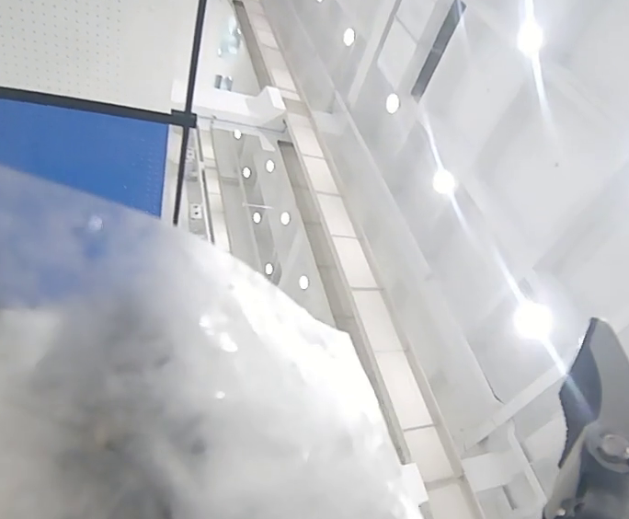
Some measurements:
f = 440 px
the point at (334,158) observed depth (m)	8.05
the point at (430,342) observed depth (m)	5.82
the point at (127,380) observed depth (m)	0.09
the point at (621,509) observed depth (m)	0.06
the point at (90,121) observed depth (m)	2.20
the point at (546,51) observed depth (m)	4.97
